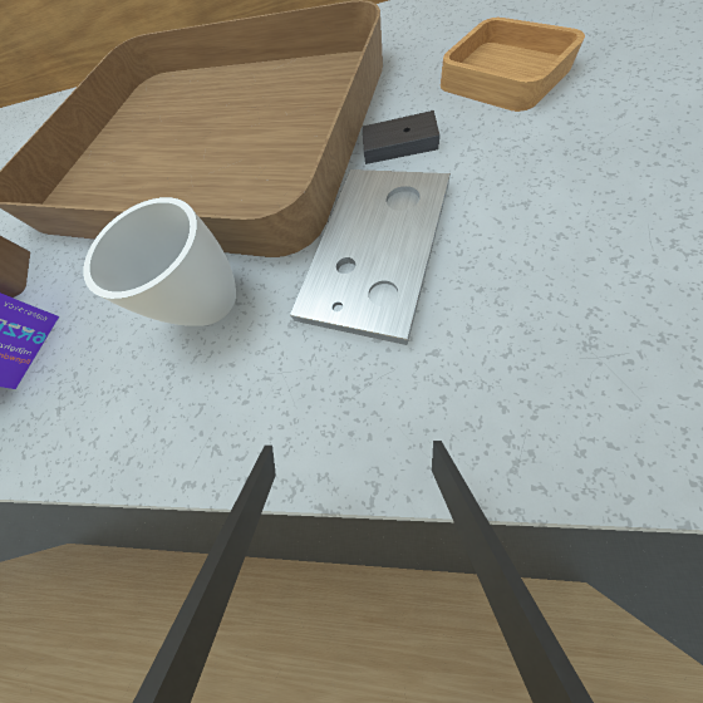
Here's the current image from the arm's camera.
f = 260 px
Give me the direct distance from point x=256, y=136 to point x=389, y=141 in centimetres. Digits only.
16.1
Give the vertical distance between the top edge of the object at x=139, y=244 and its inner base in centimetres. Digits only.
5.9
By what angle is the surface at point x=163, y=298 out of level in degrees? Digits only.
88
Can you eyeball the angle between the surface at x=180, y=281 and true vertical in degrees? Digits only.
1
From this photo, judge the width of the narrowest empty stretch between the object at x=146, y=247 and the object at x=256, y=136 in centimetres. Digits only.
1.2
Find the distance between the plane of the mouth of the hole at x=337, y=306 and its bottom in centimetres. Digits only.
0.4
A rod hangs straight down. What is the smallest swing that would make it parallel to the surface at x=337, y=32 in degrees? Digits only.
0
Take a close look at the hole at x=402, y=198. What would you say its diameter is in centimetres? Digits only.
2.7
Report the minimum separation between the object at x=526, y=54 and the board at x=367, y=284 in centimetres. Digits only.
10.4
